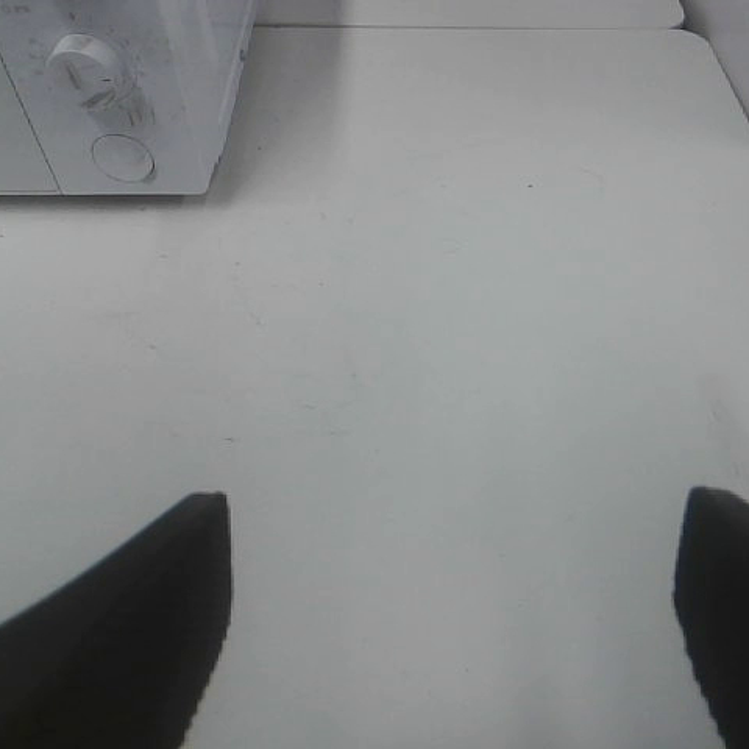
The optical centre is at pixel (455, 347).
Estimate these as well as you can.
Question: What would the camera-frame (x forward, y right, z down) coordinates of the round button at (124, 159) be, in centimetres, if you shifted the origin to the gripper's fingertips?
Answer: (36.5, -20.5, -14.5)

